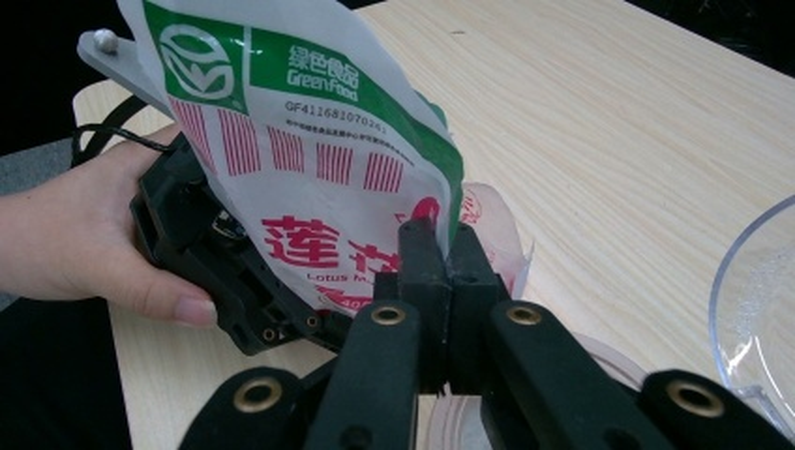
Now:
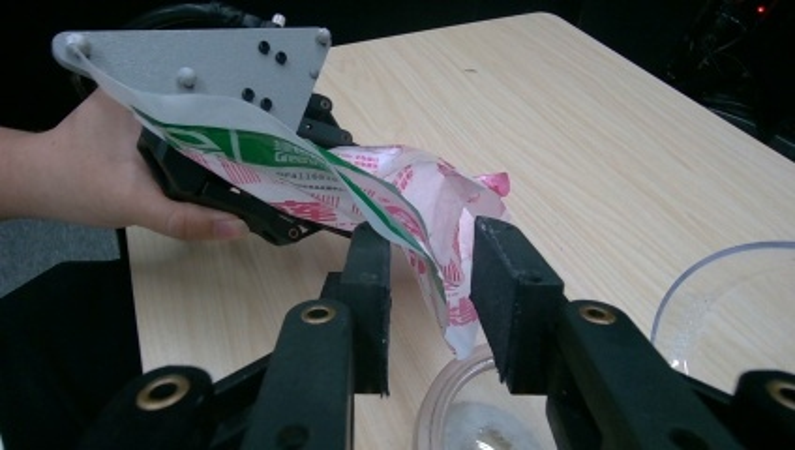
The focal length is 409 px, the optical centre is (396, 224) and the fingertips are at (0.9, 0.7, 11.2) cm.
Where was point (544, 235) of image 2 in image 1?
[555, 200]
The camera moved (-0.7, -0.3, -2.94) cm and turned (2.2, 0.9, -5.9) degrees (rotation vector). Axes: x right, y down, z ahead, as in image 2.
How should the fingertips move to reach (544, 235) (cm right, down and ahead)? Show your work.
In image 1: (555, 200)
Lens distortion: small
Corrected for the turn = (555, 200) rotated by (-2.2, -0.9, 5.9) degrees = (548, 232)
Parallax in x = 548 − 544 = 4 px, too small to triangulate
Depth by eye ≈ 32.8 cm
Right of the camera = (x − centre x) × depth / focal length = (544 − 396) × 32.8 / 409 = 11.9 cm
Down from the camera = (y − centre y) × depth / focal length = (235 − 224) × 32.8 / 409 = 0.9 cm
Offset = (right, down, depth) − fingertips = (11.9, 0.9, 32.8) − (0.9, 0.7, 11.2) = (11.0, 0.2, 21.6) cm
Between the fingers? no
